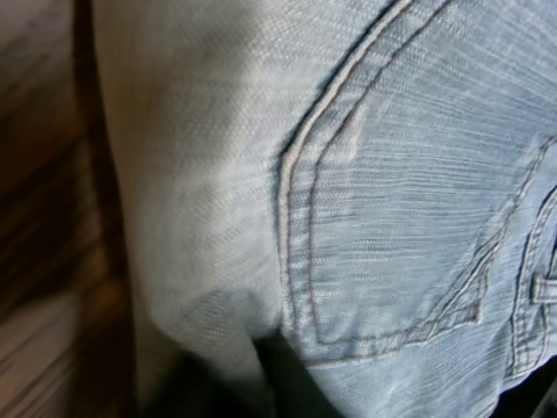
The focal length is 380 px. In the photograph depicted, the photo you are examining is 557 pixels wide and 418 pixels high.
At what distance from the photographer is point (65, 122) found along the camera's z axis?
81 millimetres

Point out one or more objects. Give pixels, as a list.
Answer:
- denim [396,174]

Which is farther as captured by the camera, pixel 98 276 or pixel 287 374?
pixel 98 276

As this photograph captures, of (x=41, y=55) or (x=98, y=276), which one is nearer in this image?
(x=41, y=55)

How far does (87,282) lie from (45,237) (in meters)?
0.016

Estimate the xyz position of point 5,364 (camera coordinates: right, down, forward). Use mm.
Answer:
(-68, 38, 87)

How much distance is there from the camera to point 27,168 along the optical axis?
7.9cm

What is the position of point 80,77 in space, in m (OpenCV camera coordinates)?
(-0.044, -0.030, 0.081)

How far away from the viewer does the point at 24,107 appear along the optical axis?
0.249ft

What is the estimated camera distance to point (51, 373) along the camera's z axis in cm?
9.4

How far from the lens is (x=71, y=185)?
0.085 m

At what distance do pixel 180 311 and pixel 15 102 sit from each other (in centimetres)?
5.7

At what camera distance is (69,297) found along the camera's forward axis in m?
0.092

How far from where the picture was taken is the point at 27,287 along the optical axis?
8.5 centimetres

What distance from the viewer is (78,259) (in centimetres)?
9.1

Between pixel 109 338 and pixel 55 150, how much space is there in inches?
2.12
